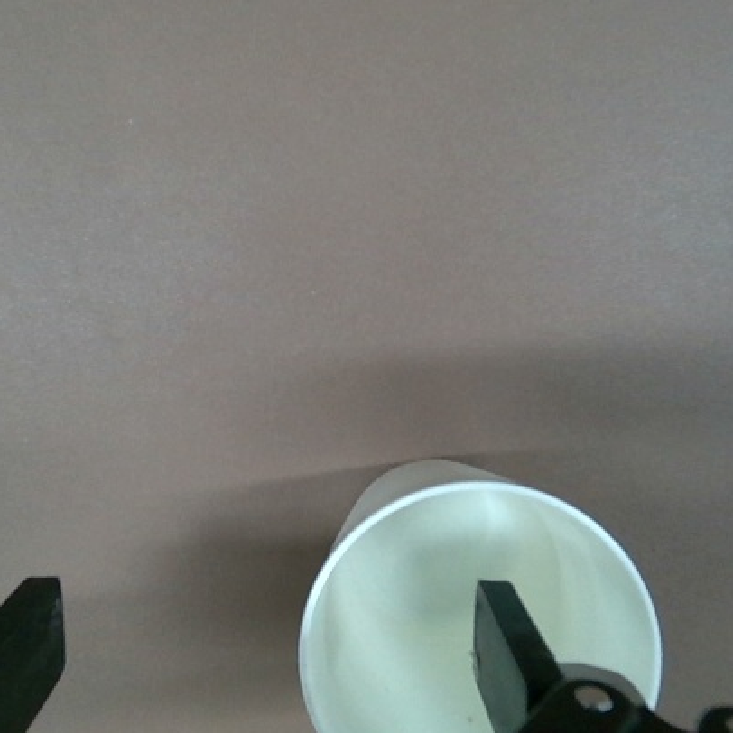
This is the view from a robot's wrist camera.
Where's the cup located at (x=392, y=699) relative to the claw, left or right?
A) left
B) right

B

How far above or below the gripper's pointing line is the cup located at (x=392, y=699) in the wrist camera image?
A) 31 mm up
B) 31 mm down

B

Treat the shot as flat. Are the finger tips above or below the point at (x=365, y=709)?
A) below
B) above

B

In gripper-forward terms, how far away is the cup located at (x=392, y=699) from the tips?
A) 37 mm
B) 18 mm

B

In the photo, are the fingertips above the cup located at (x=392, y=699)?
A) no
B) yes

B

